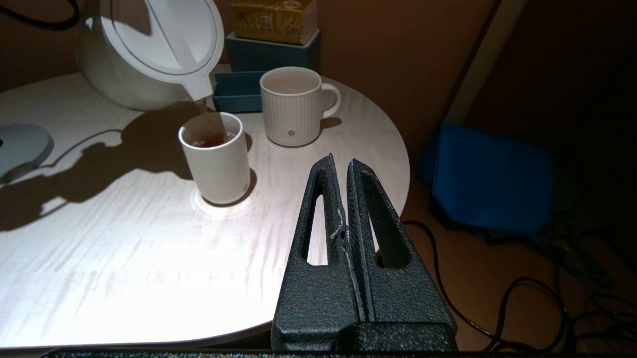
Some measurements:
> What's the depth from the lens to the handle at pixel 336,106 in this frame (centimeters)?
50.3 cm.
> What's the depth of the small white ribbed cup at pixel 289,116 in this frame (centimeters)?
45.6 cm.
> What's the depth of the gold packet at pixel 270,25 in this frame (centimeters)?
56.1 cm.
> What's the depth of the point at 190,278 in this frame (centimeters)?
33.9 cm.
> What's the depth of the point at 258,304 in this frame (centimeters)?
31.8 cm.
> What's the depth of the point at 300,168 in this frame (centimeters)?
46.2 cm.
